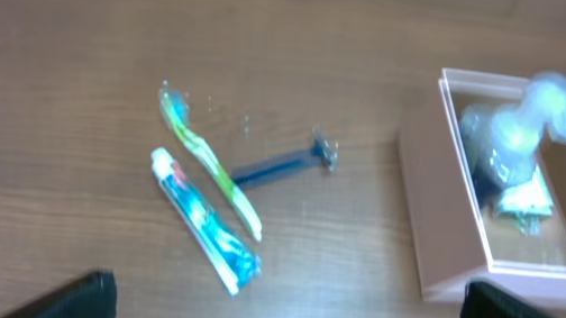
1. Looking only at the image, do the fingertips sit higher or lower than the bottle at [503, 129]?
Lower.
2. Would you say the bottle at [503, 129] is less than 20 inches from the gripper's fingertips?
Yes.
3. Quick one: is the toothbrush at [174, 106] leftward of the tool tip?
Yes.
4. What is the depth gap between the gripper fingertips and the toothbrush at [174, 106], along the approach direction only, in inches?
12.5 inches.
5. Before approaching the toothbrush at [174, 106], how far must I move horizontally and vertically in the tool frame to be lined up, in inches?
Left 4.9 inches and down 1.9 inches.
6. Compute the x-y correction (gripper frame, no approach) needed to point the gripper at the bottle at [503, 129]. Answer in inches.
Right 6.6 inches and down 1.1 inches.
